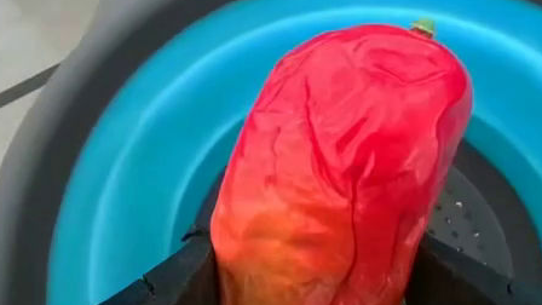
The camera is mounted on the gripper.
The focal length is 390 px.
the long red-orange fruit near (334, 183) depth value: 7.9 centimetres.
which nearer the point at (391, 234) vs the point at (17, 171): The point at (391, 234).
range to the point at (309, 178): 8.1 centimetres.
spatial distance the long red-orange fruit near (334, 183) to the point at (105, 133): 7.8 centimetres.
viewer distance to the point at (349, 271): 8.1 centimetres.
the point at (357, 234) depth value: 8.0 centimetres.
